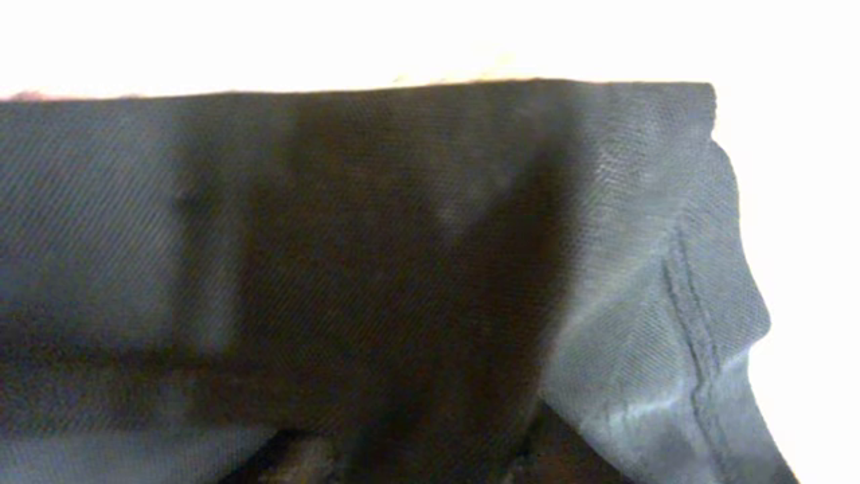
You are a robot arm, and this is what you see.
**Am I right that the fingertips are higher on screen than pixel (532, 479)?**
yes

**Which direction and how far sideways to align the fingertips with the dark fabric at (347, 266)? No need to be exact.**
left: 2 cm

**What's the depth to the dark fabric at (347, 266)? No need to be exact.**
approx. 10 cm

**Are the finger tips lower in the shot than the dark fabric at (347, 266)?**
yes

